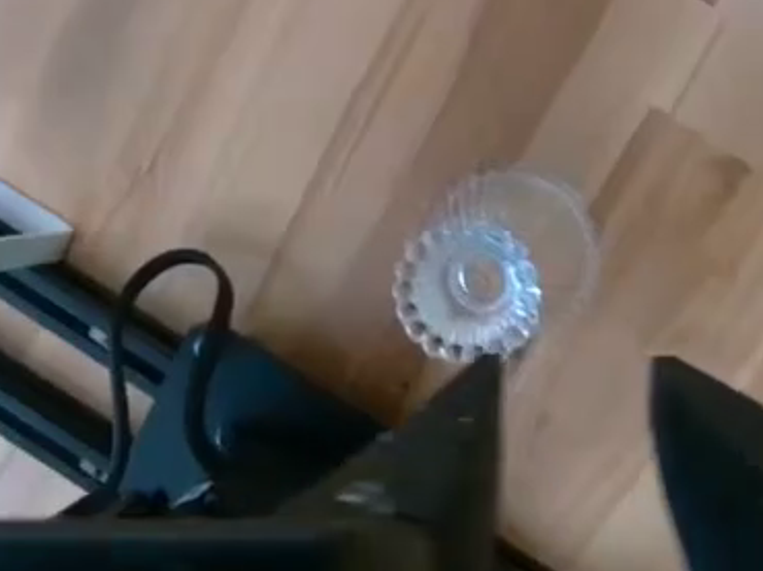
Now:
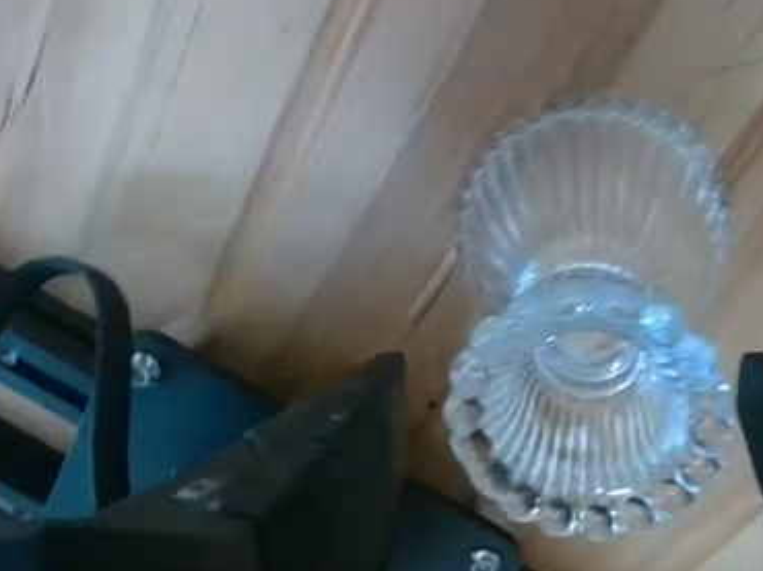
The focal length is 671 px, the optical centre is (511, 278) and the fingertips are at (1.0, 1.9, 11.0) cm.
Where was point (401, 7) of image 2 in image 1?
[387, 115]
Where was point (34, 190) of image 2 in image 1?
[144, 235]
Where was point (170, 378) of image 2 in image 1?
[226, 358]
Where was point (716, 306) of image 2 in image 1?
[598, 306]
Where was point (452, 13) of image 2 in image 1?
[418, 117]
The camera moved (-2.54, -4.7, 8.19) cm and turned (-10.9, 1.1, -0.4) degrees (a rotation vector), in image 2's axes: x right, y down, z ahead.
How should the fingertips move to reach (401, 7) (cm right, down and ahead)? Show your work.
In image 1: (387, 115)
Lens distortion: small
Corrected for the turn = (387, 115) rotated by (10.9, -1.1, 0.4) degrees = (366, -31)
Parallax in y = -31 - 7 = -38 px
Pixels from centre = -31 - 278 = -309 px
Depth = (focal length · move down - pixels from centre · move ahead) / parallax = (671 · (-4.7) - (-309) · 8.19) / (-38) = (-3153.7 - (-2530.71)) / (-38) = -622.99 / (-38) = 16.4 cm
Right of the camera = (x - centre x) · depth / focal length = (401 - 511) · 16.4 / 671 = -2.7 cm
Down from the camera = (y - centre y) · depth / focal length = (7 - 278) · 16.4 / 671 = -6.6 cm
Offset = (right, down, depth) - fingertips = (-2.7, -6.6, 16.4) - (1.0, 1.9, 11.0) = (-3.7, -8.5, 5.4) cm
If I closed now, would that point be between the fingertips? no
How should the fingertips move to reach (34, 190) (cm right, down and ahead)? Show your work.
In image 1: (144, 235)
Lens distortion: small
Corrected for the turn = (144, 235) rotated by (10.9, -1.1, 0.4) degrees = (116, 100)
Parallax in y = 100 - 190 = -90 px
Pixels from centre = 100 - 278 = -178 px
Depth = (focal length · move down - pixels from centre · move ahead) / parallax = (671 · (-4.7) - (-178) · 8.19) / (-90) = (-3153.7 - (-1457.82)) / (-90) = -1695.88 / (-90) = 18.8 cm
Right of the camera ≈ -13.6 cm
Down from the camera ≈ -2.5 cm
Offset = (right, down, depth) - fingertips = (-13.6, -2.5, 18.8) - (1.0, 1.9, 11.0) = (-14.6, -4.4, 7.8) cm
If I closed now, would that point be between the fingertips? no
